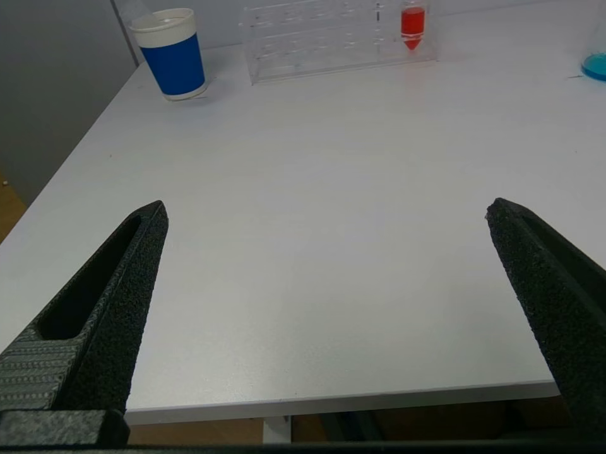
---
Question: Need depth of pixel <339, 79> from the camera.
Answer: ~20.2in

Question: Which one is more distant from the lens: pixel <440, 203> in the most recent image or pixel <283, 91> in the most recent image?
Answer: Pixel <283, 91> in the most recent image

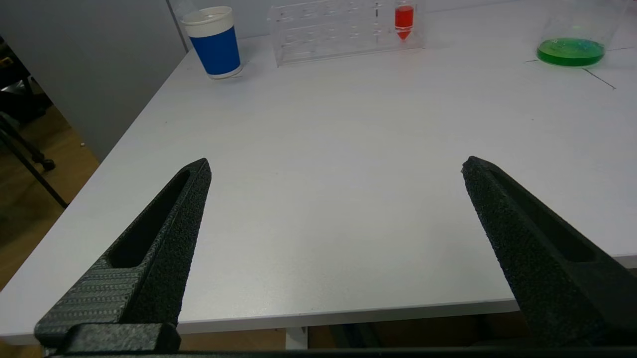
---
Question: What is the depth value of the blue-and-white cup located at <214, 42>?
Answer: ~19.5in

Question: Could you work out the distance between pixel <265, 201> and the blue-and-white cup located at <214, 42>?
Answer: ~12.5in

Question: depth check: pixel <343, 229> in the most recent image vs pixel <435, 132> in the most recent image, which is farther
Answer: Pixel <435, 132> in the most recent image

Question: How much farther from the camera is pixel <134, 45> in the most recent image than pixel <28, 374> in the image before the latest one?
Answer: 27.4in

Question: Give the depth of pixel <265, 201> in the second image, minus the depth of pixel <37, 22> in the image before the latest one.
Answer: -15.9in

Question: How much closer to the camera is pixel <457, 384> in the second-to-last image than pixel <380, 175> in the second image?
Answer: 3.8in

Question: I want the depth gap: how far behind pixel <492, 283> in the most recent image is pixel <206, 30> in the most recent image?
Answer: ~10.3in

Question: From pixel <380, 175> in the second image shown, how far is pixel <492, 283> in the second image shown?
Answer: ~5.2in

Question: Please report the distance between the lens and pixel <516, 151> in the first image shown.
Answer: ~14.0in

